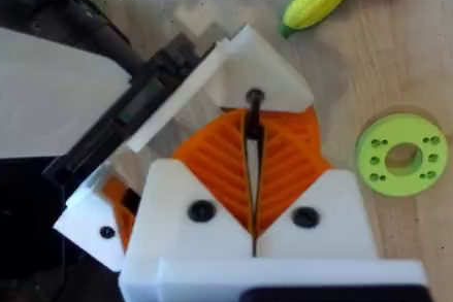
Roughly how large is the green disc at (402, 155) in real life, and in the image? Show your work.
True span ≈ 8.9 cm
Edge pixels: (356, 155), (447, 155)
Apparent span = 447 − 356 = 91 px
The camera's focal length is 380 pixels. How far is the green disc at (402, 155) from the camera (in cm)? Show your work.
Depth = focal length × true span ÷ apparent span = 380 × 8.9 ÷ 91 = 37.2 cm
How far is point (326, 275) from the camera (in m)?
0.099
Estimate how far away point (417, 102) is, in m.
0.382
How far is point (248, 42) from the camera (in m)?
0.193
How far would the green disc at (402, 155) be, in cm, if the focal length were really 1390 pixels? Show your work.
Depth = focal length × true span ÷ apparent span = 1390 × 8.9 ÷ 91 = 135.9 cm
